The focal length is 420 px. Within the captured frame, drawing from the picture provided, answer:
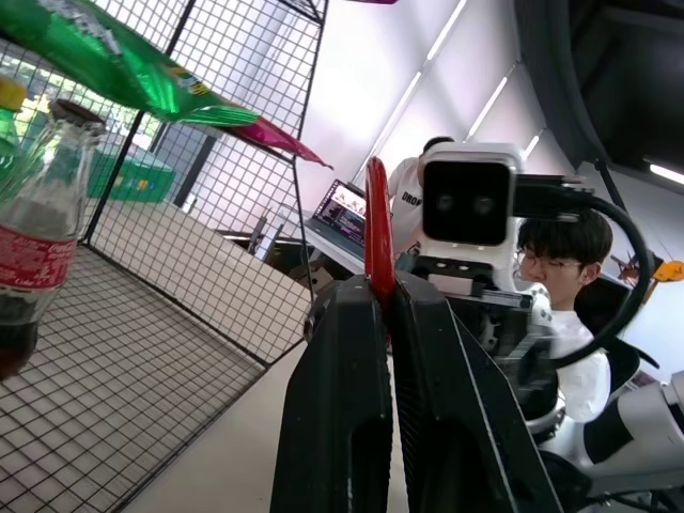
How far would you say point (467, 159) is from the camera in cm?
18.8

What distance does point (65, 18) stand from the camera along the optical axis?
0.473ft

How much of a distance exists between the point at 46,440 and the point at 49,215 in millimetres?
130

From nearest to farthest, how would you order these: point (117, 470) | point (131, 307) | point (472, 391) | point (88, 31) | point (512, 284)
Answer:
1. point (472, 391)
2. point (88, 31)
3. point (512, 284)
4. point (117, 470)
5. point (131, 307)

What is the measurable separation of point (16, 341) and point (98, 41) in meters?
0.194

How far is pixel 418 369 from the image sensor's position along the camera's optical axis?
65 mm

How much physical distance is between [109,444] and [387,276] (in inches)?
10.10

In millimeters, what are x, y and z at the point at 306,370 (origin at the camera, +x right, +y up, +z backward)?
(-6, -18, -68)

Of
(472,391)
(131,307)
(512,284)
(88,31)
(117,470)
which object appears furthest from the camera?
(131,307)

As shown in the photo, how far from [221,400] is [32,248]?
0.191 metres

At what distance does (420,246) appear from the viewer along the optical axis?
0.215 m

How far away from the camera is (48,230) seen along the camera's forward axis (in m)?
0.237

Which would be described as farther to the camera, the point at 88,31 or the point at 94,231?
the point at 94,231

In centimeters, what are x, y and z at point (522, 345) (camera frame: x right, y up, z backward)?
(7.5, -3.7, -17.6)

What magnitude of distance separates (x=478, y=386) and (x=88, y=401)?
0.300 metres

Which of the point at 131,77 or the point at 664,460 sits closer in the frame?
the point at 131,77

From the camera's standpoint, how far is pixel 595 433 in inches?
12.59

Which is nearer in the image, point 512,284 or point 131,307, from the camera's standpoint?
point 512,284

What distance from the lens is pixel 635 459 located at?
0.295 meters

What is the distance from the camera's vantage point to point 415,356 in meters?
0.068

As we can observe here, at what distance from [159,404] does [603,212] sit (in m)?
0.311

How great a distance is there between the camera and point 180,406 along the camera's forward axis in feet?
1.065

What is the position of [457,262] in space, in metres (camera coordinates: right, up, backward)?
(0.053, -0.002, -0.193)
